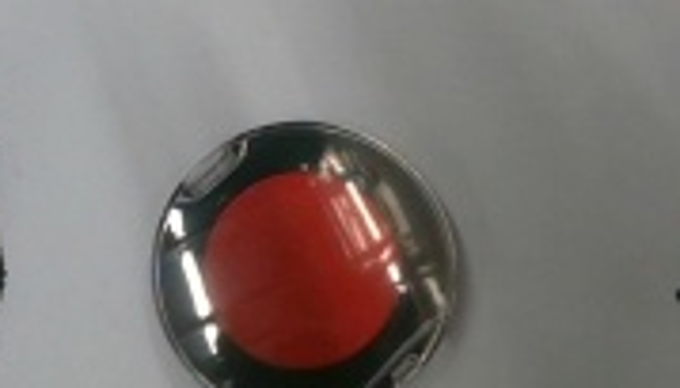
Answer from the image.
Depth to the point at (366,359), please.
164mm
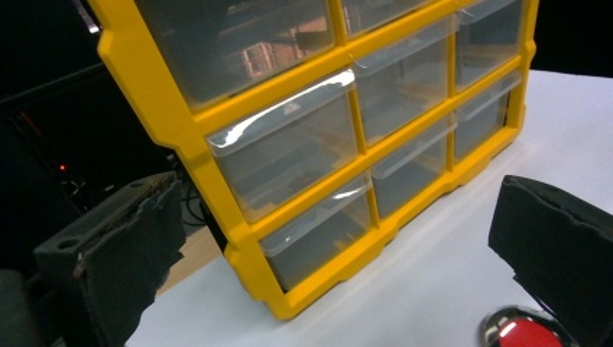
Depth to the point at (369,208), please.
316mm
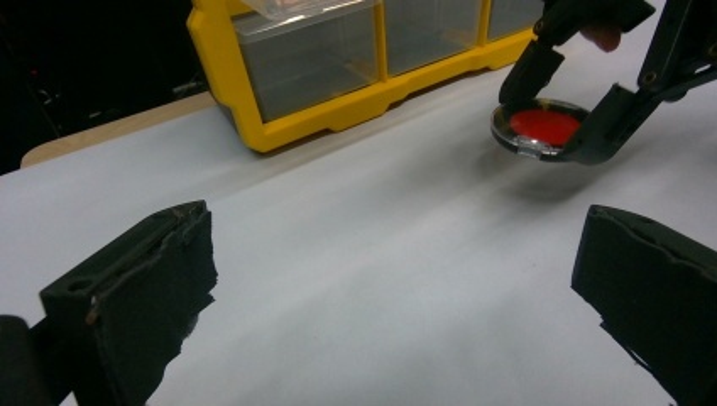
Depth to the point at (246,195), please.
272mm
